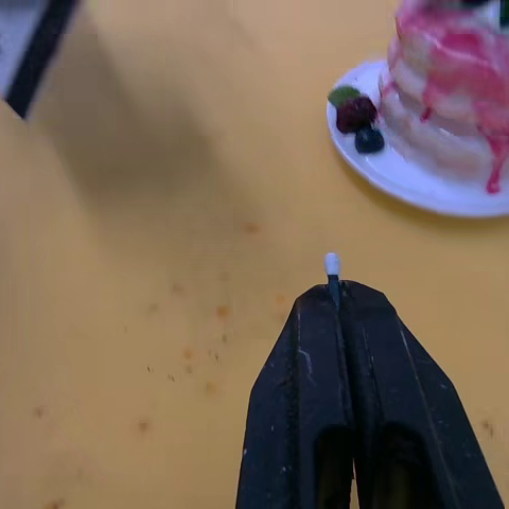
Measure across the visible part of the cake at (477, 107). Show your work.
True span ≈ 6.0 cm
Opposite edges: (459, 178), (500, 23)
Span in pixels = √((500 - 459)² + (178 - 23)²) = 160 px
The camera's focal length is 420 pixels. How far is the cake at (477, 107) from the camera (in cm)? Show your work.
Distance from the camera = focal length × true span / span in pixels = 420 × 6.0 / 160 = 15.8 cm
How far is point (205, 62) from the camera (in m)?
0.243
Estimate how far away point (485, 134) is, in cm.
16.8
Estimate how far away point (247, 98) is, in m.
0.226
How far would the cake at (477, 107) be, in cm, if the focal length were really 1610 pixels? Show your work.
Distance from the camera = focal length × true span / span in pixels = 1610 × 6.0 / 160 = 60.4 cm
